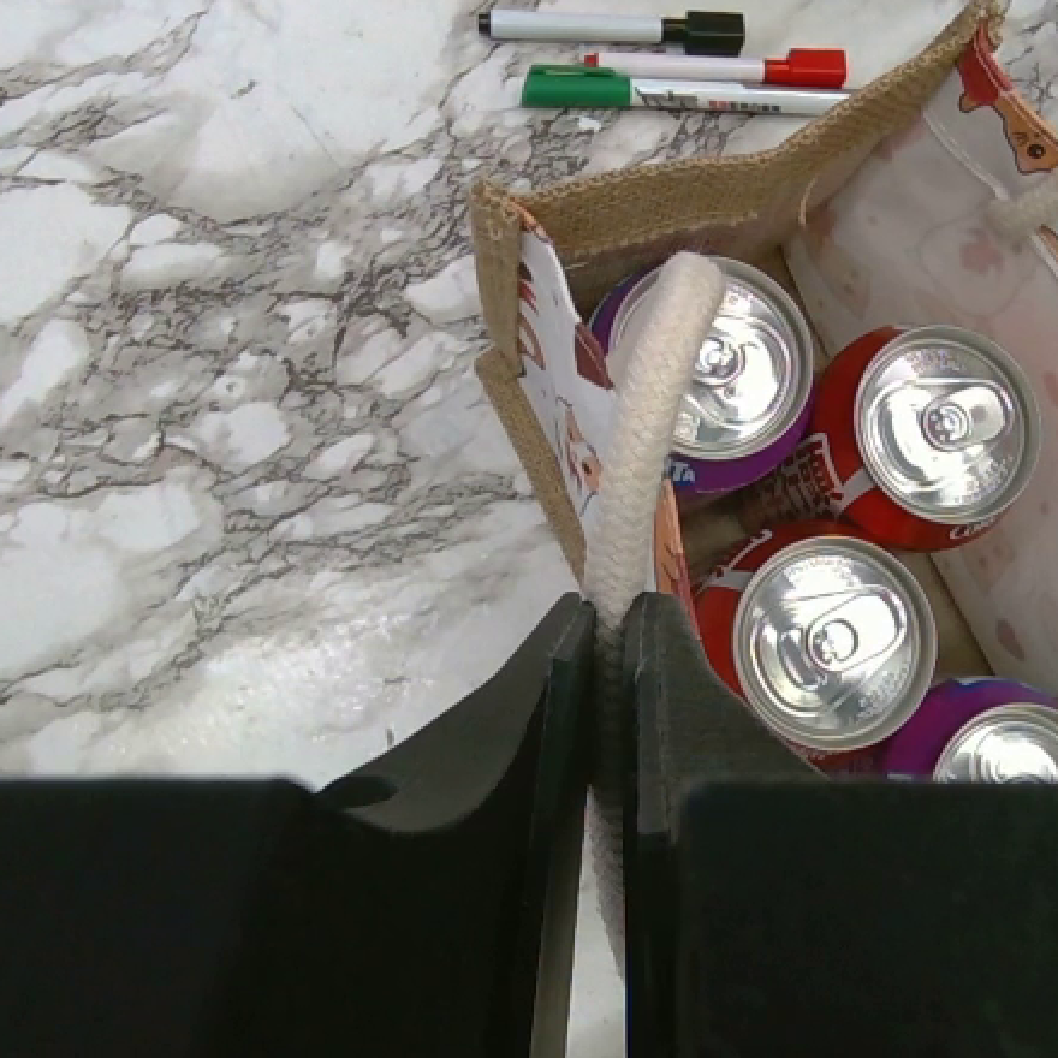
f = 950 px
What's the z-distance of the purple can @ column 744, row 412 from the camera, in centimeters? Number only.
24.1
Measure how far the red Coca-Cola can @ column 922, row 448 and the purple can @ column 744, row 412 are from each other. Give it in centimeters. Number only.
4.9
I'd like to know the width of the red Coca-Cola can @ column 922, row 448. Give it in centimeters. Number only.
6.2
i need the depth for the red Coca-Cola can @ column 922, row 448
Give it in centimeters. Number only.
24.8
